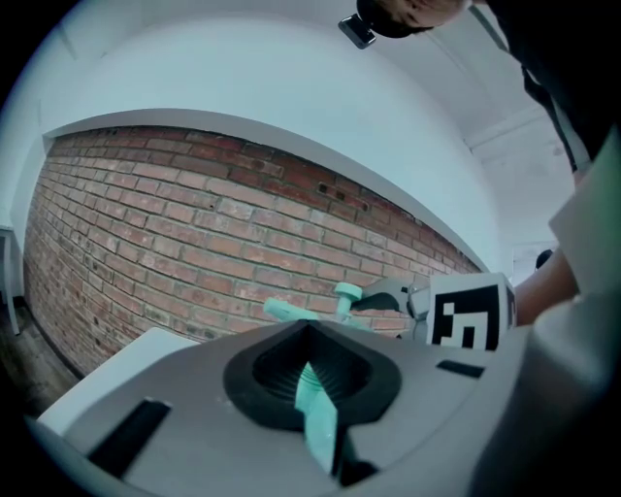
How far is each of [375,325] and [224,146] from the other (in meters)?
0.930

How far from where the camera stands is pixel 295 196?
1.596ft

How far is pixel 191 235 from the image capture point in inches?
15.00

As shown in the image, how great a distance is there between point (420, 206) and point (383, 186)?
0.193 metres

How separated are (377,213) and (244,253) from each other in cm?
55.0

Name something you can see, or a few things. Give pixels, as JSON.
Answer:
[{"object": "thin teal strip", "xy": [316, 421]}]

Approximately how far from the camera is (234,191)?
0.427 meters

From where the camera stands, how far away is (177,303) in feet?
1.155

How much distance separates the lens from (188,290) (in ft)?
1.208

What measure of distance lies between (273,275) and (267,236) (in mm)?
124

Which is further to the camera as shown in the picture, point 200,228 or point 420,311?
point 200,228

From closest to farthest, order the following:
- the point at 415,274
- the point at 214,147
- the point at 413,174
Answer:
the point at 214,147
the point at 413,174
the point at 415,274

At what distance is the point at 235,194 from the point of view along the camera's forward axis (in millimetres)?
427

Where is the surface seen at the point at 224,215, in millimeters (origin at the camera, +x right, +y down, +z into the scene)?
(-265, -107, 415)

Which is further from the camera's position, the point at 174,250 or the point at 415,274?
the point at 415,274

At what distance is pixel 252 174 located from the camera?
0.445 meters

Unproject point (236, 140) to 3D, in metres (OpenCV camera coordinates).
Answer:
(-0.266, -0.396, 0.427)

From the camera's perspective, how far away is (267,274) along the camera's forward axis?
44.6 cm
